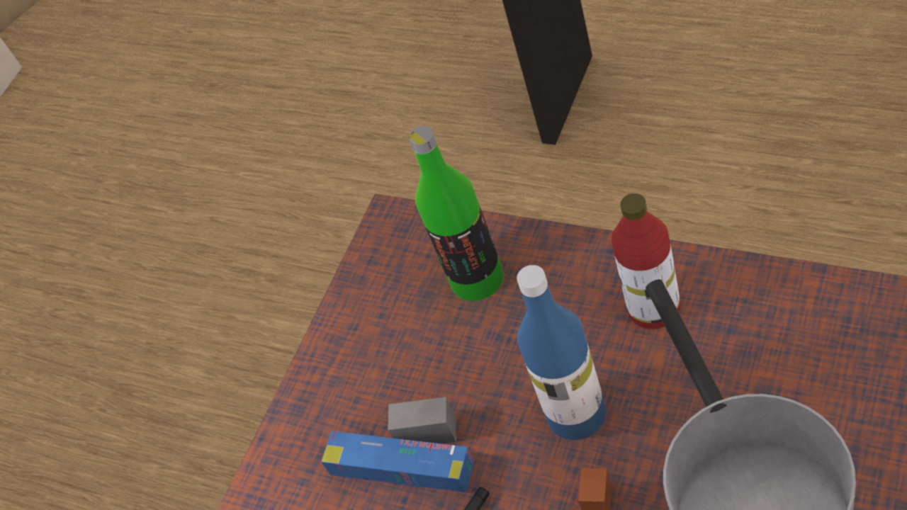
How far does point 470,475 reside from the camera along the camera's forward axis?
152.0cm

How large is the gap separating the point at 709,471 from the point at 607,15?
200.2 centimetres

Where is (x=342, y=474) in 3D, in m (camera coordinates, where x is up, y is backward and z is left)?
(-0.279, -1.558, 0.141)

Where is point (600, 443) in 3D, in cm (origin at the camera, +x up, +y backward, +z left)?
(-23.1, -150.6, -18.1)

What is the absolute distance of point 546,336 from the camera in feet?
4.443

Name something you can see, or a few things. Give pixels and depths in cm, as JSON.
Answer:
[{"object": "bottle", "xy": [455, 222], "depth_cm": 154.3}]

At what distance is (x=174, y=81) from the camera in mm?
3503

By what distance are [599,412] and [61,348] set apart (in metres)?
1.892

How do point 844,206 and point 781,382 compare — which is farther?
point 844,206

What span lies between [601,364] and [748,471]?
0.774 ft

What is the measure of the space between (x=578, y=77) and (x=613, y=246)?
166.3 centimetres

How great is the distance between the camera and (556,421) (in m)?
1.488

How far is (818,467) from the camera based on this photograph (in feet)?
4.646

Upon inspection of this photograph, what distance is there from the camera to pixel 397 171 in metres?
3.087

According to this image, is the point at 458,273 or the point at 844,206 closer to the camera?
the point at 458,273

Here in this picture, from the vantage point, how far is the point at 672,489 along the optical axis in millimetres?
1379

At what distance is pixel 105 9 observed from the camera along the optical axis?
148.97 inches

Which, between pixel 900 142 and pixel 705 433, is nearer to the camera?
pixel 705 433
